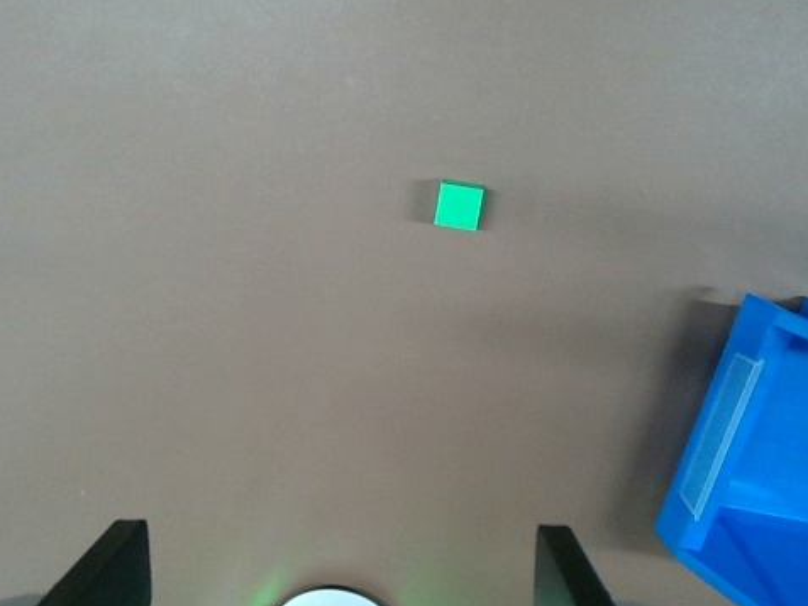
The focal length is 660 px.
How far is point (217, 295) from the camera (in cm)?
61.2
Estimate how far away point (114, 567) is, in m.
0.13
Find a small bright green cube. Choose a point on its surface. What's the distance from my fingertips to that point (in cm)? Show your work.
Where the fingertips would meet: pixel (343, 566), depth ≈ 16.4 cm
Small bright green cube: pixel (459, 202), depth ≈ 53.9 cm
Forward = object depth − fingertip depth = 53.9 − 16.4 = 37.5 cm
Right of the fingertips ≈ 7.2 cm
Down from the fingertips ≈ -15.8 cm
Straight-line distance = √(forward² + right² + down²) = √(37.5² + 7.2² + (-15.8)²) = 41.3 cm
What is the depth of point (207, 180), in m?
0.58
